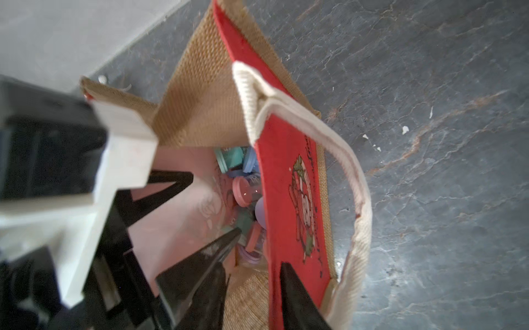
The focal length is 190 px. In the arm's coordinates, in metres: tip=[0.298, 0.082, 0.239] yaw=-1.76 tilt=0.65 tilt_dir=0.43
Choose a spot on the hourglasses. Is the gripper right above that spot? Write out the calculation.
Hourglasses: at (243, 191)
Where the gripper would land: (314, 205)
Gap right in the image ≈ -0.088 m
Gap up in the image ≈ 0.024 m
Image right, in the arm's axes = (cos(yaw), sin(yaw)) = (cos(-1.76), sin(-1.76)) = (-0.188, -0.982)
Image up, in the arm's axes = (-sin(yaw), cos(yaw)) = (0.982, -0.188)
Move = gap right × image right + gap up × image up = -0.088 × (-0.188, -0.982) + 0.024 × (0.982, -0.188) = (0.040, 0.082) m
Target = tip + move = (0.298, 0.082) + (0.040, 0.082) = (0.338, 0.164) m
Length of the move = √(0.040² + 0.082²) = 0.091 m
Lined up (within 0.02 m)? 0.091 ≥ 0.02, so no
